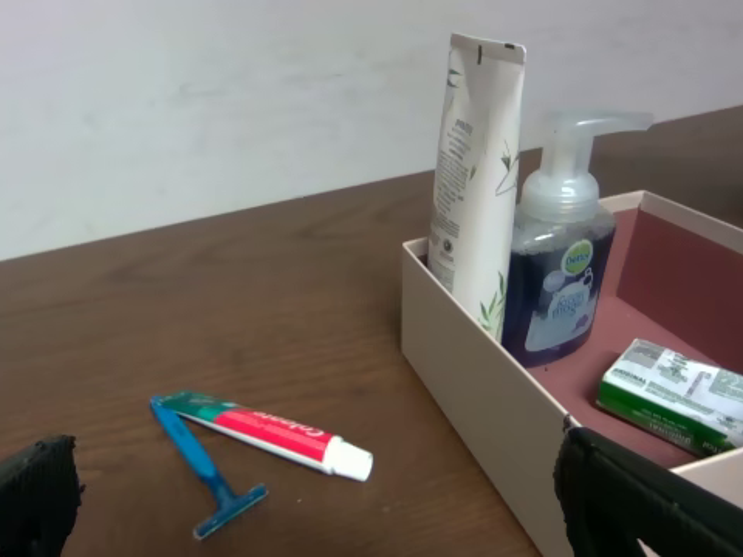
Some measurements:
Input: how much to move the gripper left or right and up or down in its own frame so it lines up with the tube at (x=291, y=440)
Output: left 0.9 centimeters and down 14.0 centimeters
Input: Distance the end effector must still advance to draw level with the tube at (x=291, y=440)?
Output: ~15.0 centimeters
